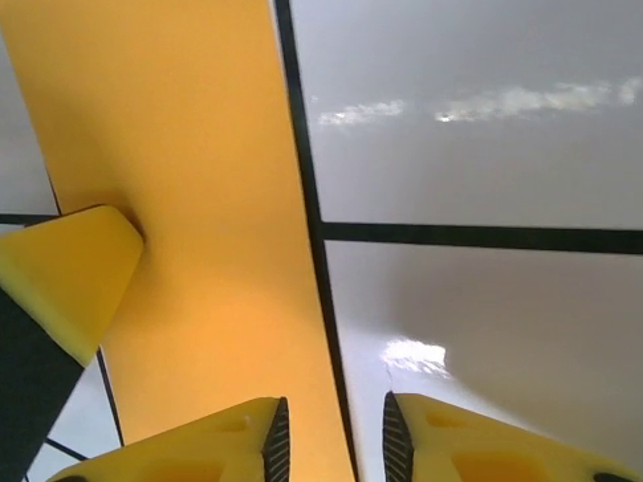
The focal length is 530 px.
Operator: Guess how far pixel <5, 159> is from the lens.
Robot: 17.6 centimetres
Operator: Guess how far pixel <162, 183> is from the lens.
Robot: 13.3 centimetres
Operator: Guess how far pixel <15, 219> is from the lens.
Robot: 18.6 centimetres
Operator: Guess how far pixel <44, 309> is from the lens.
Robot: 11.4 centimetres
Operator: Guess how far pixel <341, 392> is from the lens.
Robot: 11.8 centimetres
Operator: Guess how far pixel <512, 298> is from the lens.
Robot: 8.9 centimetres
